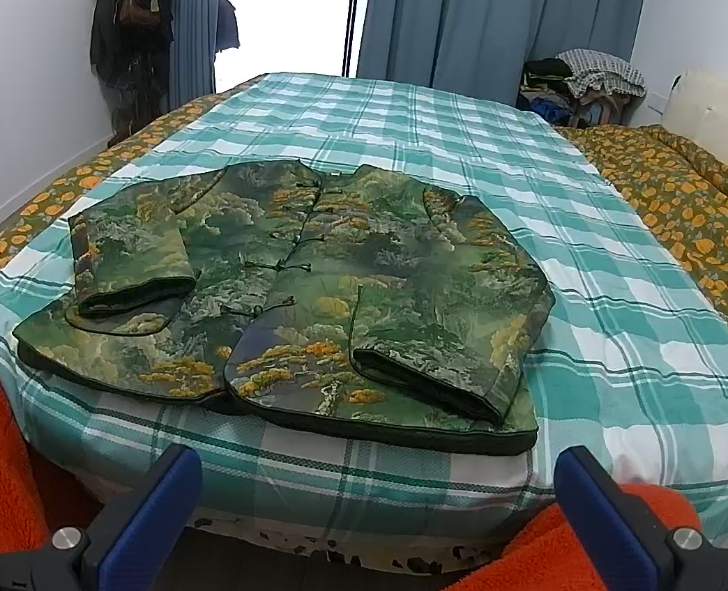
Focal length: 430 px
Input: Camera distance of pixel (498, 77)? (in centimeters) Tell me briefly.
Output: In camera coordinates, pixel (498, 77) has a depth of 226.6 cm.
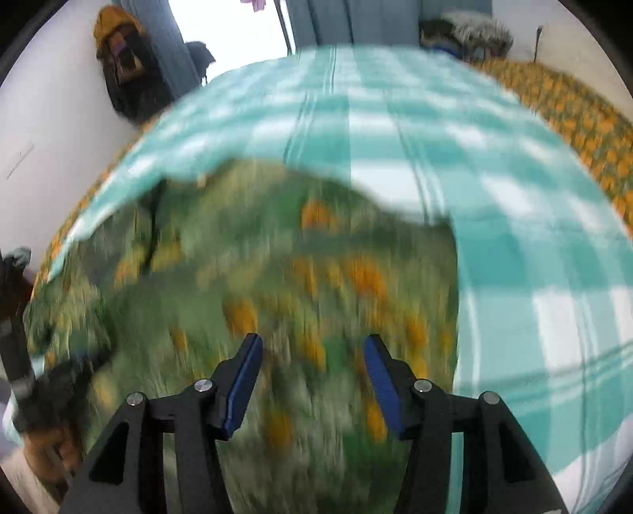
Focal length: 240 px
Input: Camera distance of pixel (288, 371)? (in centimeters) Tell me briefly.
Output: In camera coordinates, pixel (288, 371) has a depth of 12.8 cm.
